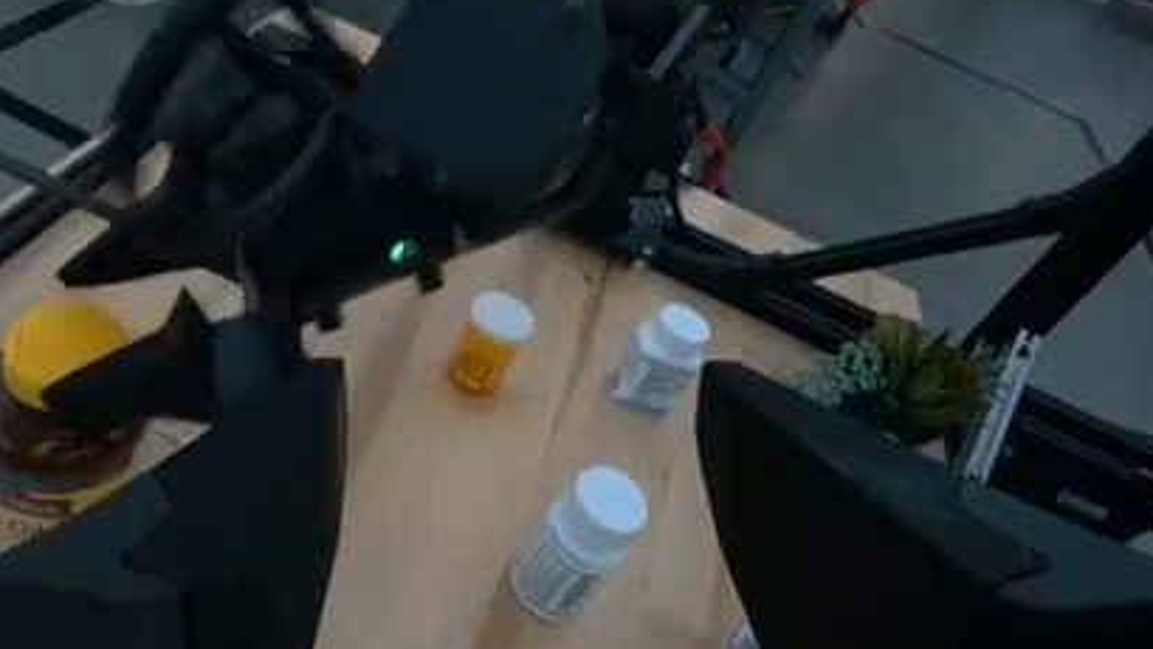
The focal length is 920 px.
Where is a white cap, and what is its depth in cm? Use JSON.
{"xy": [500, 314], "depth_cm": 63.8}
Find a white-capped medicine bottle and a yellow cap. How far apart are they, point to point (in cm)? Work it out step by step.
White-capped medicine bottle: pixel (596, 520), depth ≈ 49.5 cm
Yellow cap: pixel (63, 337), depth ≈ 36.0 cm
Gap in the image plane ≈ 25.7 cm
Depth gap = 49.5 - 36.0 = 13.5 cm
Straight-line distance = √(gap in the image plane² + depth gap²) = √(25.7² + 13.5²) = 29.0 cm
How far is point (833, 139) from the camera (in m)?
3.271
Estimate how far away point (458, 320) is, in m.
0.723
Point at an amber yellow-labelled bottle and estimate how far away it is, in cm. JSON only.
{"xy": [43, 469], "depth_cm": 36.0}
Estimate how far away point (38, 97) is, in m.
2.099
